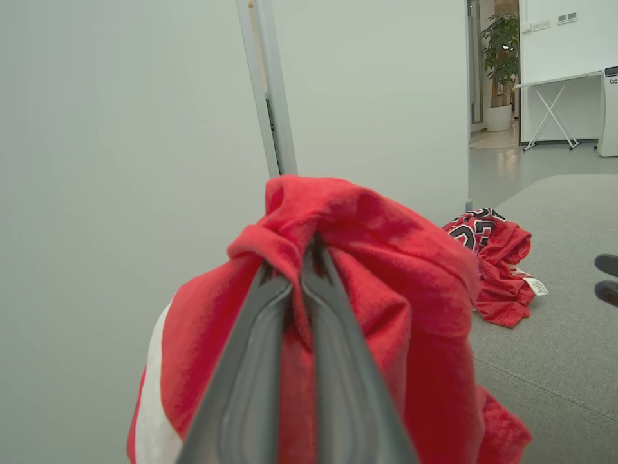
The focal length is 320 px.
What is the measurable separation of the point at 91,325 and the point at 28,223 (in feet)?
0.63

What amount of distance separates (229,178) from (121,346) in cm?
37.4

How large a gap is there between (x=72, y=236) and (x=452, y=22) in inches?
53.97

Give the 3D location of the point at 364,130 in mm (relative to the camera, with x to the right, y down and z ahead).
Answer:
(159, -290, 905)

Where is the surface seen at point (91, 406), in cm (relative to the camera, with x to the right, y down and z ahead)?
(-38.0, 30.8, 52.5)

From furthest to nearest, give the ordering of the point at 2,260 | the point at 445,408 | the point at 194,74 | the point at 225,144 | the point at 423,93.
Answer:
the point at 423,93, the point at 225,144, the point at 194,74, the point at 2,260, the point at 445,408

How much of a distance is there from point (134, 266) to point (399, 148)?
843 mm

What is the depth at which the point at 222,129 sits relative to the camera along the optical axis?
618mm

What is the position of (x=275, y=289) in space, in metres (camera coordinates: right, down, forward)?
(-0.008, 0.014, 0.076)

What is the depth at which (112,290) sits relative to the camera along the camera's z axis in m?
0.53

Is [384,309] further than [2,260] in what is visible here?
No

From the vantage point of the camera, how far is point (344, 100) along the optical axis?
835 millimetres

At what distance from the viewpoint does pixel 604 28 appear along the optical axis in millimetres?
2748

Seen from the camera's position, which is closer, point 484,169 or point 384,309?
point 384,309

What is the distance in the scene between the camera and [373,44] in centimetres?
87.8

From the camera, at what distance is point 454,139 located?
126.8cm

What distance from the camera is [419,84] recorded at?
3.464 ft

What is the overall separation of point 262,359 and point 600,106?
382.7 centimetres

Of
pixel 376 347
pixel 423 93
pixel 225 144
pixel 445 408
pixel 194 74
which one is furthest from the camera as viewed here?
pixel 423 93

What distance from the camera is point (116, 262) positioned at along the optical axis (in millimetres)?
522

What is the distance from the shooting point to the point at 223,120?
618 millimetres

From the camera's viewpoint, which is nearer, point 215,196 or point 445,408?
point 445,408

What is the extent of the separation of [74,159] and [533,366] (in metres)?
0.70
